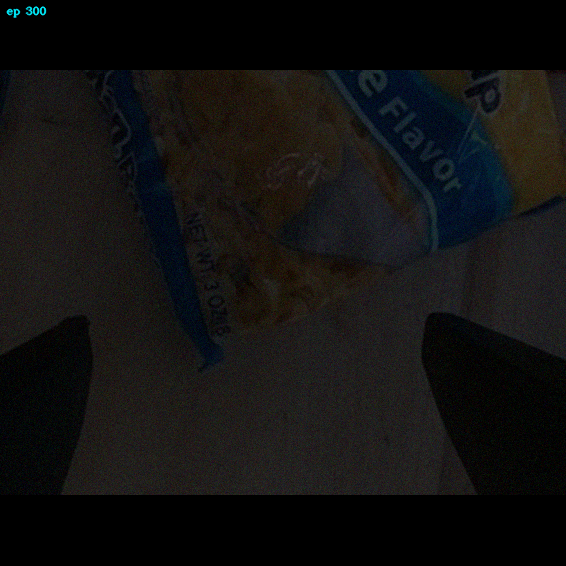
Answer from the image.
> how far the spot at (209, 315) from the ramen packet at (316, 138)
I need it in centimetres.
4.4cm
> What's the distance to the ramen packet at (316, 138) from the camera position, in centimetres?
11.6cm
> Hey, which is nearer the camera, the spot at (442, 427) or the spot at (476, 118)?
the spot at (476, 118)
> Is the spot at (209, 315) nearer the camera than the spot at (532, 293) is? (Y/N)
Y
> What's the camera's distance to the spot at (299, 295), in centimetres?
12.0cm
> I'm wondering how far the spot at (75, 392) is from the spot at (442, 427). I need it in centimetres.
10.2cm
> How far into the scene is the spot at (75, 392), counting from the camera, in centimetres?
9.3cm
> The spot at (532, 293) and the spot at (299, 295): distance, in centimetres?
8.1cm
